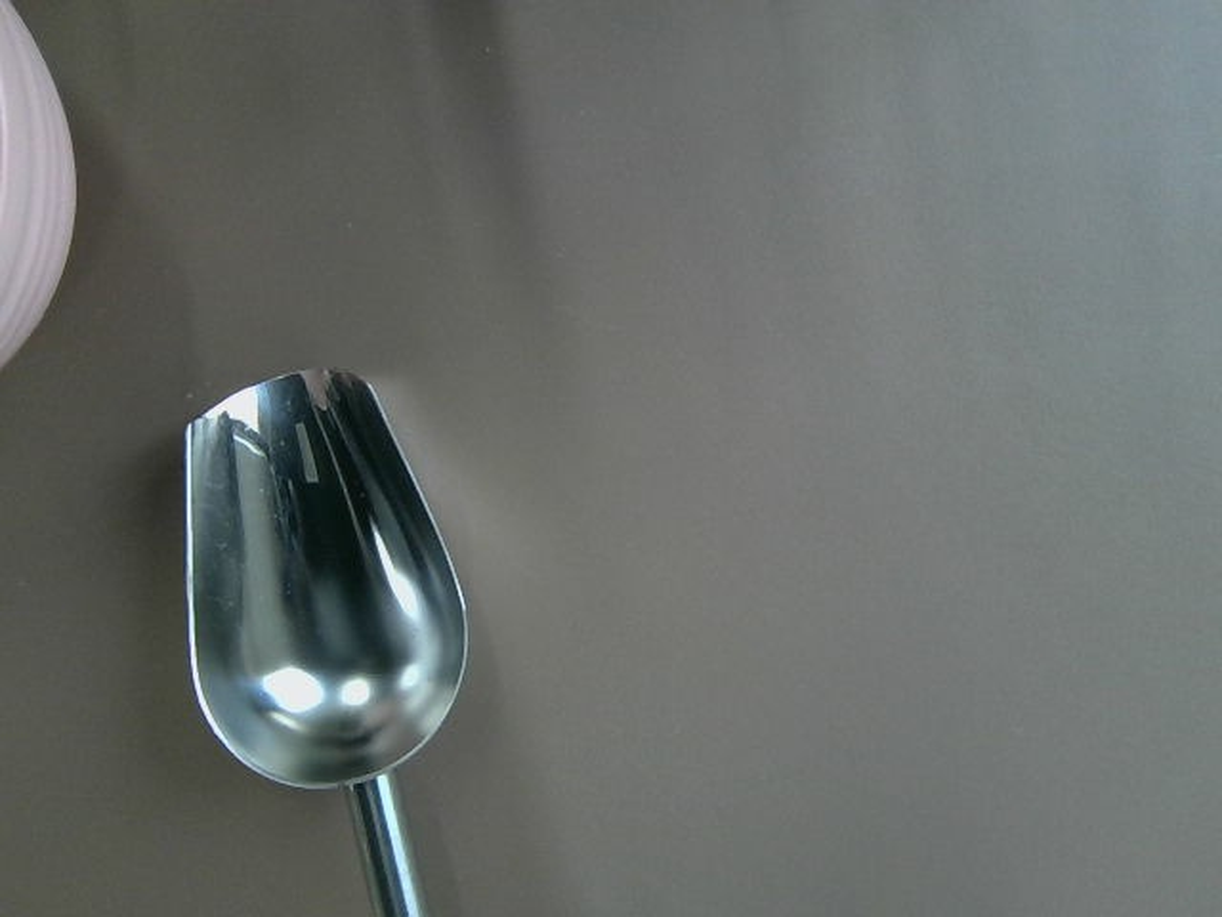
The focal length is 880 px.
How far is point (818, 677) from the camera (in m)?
0.35
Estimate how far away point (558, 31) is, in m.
0.33
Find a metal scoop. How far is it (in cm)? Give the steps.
Pixel: (329, 619)
Opposite edges: (191, 643), (464, 643)
Size in the image = 464 - 191 = 273 px
Physical size ≈ 9.6 cm
Distance from the camera = focal length · physical size / size in the image = 880 · 9.6 / 273 = 30.9 cm
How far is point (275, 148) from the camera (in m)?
0.33
